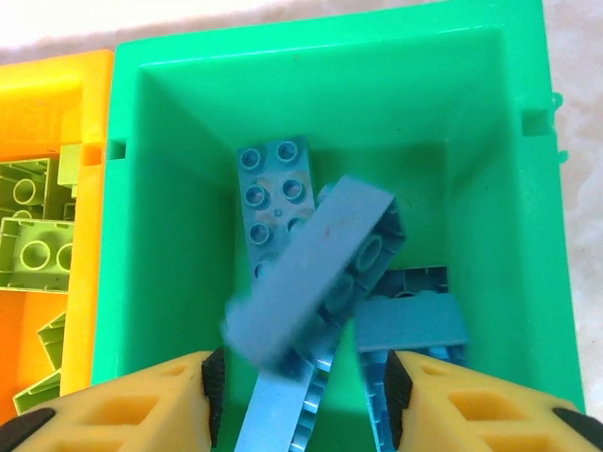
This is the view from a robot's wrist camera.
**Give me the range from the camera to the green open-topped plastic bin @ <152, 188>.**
about 11.5 centimetres

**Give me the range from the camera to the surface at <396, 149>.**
about 16.5 centimetres

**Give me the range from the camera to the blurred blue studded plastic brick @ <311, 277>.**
about 11.6 centimetres

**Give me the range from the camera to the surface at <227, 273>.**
about 16.7 centimetres

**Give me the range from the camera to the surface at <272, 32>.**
about 10.3 centimetres

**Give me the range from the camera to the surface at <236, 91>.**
about 12.1 centimetres

